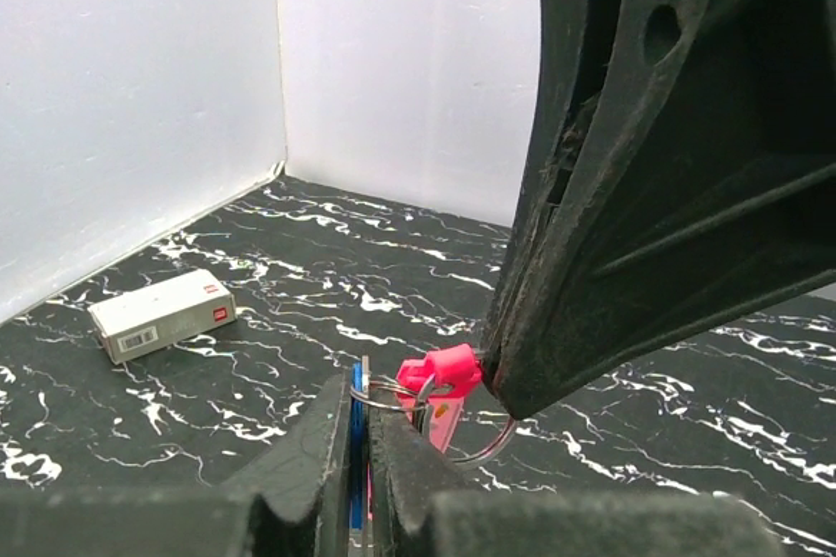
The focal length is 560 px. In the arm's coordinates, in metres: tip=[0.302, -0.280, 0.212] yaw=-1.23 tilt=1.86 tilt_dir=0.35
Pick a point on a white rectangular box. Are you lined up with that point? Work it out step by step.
White rectangular box: pixel (143, 321)
Going straight down, the gripper lands: below the image
Gap right in the image ≈ -0.188 m
Gap up in the image ≈ 0.279 m
Image right, in the arm's axes = (cos(yaw), sin(yaw)) = (cos(-1.23), sin(-1.23)) = (0.334, -0.942)
Image up, in the arm's axes = (-sin(yaw), cos(yaw)) = (0.942, 0.334)
Move = gap right × image right + gap up × image up = -0.188 × (0.334, -0.942) + 0.279 × (0.942, 0.334) = (0.200, 0.270) m
Target = tip + move = (0.302, -0.280) + (0.200, 0.270) = (0.502, -0.010) m
Distance to move = √(0.200² + 0.270²) = 0.336 m
Lined up (within 0.02 m)? 0.336 ≥ 0.02, so no
